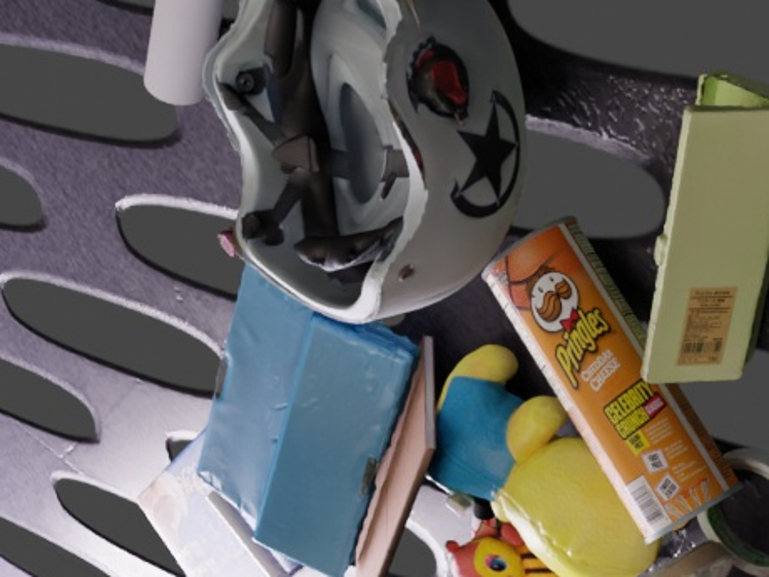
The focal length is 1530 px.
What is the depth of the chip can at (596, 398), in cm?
103.5
